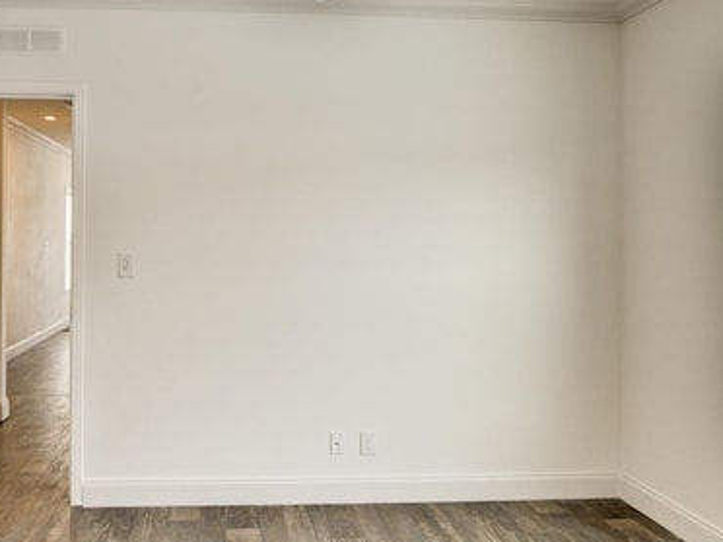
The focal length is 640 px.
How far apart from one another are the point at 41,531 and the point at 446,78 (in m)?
2.92

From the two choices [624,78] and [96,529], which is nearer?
[96,529]

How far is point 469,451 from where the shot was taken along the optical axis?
3.48 meters

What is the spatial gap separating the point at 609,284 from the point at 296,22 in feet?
6.93

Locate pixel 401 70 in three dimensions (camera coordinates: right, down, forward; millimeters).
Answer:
(196, -1035, 3294)

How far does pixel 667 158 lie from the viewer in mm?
3184

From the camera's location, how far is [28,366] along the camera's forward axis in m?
6.10

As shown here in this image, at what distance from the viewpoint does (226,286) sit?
10.4 ft

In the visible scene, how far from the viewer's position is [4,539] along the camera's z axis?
2.71 metres

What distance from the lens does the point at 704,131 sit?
2.95 meters

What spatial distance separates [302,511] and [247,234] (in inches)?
54.4

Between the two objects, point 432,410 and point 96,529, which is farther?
point 432,410

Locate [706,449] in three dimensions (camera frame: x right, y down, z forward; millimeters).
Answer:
(1436, 745, 3038)

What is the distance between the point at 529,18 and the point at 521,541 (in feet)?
8.27

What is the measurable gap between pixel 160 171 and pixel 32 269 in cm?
465

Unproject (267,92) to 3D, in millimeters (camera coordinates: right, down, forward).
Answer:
(-481, -909, 3158)

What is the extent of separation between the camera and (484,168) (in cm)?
341

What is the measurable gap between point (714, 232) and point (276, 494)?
2.31m

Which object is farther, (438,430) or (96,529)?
(438,430)

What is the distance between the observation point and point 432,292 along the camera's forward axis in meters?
3.39

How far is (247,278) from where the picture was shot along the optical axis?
10.5 feet
